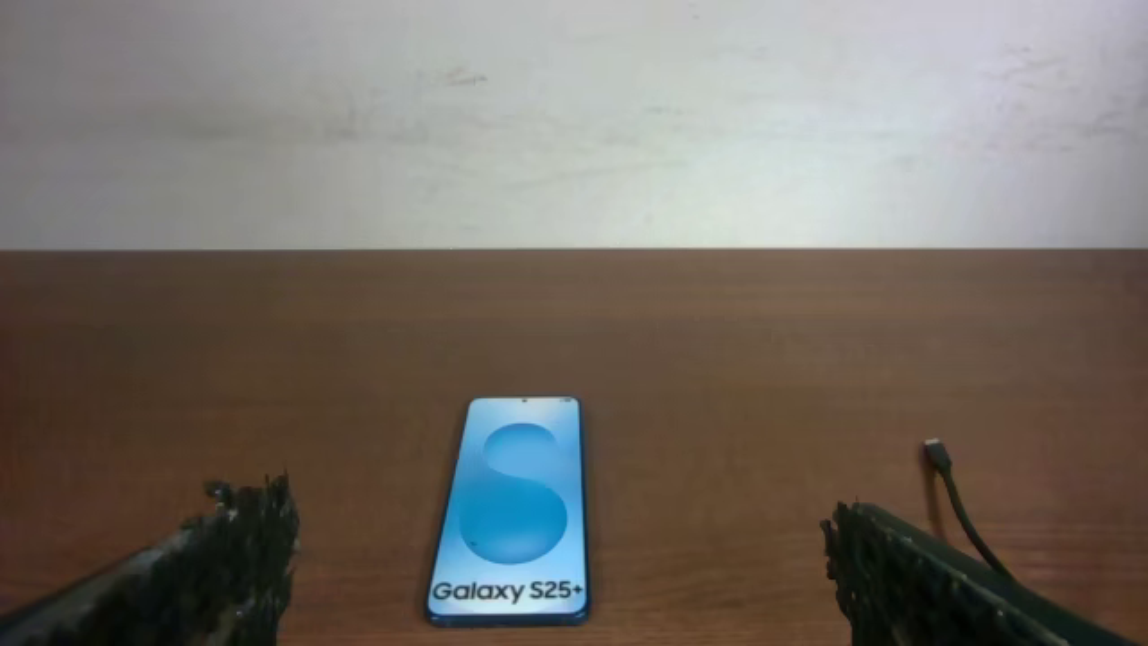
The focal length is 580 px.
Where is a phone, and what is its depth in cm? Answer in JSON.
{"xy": [512, 564], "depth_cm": 27.7}
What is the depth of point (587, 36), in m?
0.534
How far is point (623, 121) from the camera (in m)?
0.573
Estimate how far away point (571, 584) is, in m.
0.269
